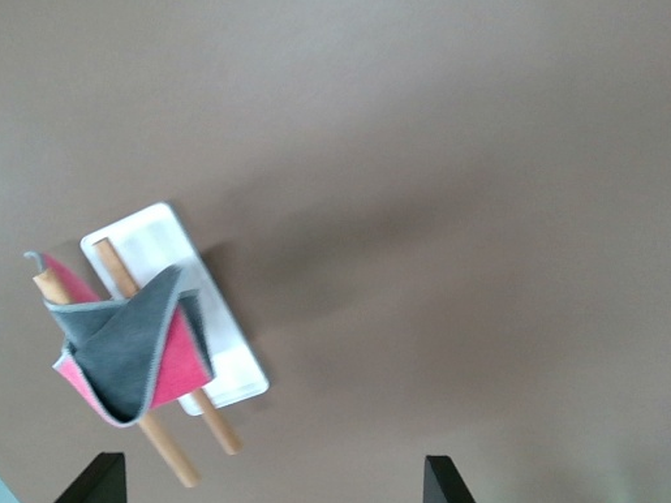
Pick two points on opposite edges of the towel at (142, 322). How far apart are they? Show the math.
Real size ≈ 11.4 cm
Edges: (64, 342), (199, 309)
Size in pixels = √((199 − 64)² + (342 − 309)²) = 139 px
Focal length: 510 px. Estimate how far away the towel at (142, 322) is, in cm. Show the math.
Depth = focal length × real size / size in pixels = 510 × 11.4 / 139 = 41.8 cm
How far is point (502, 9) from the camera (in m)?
0.416
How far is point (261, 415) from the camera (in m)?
0.597
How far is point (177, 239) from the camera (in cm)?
51.2
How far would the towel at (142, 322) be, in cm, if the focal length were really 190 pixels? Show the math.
Depth = focal length × real size / size in pixels = 190 × 11.4 / 139 = 15.6 cm
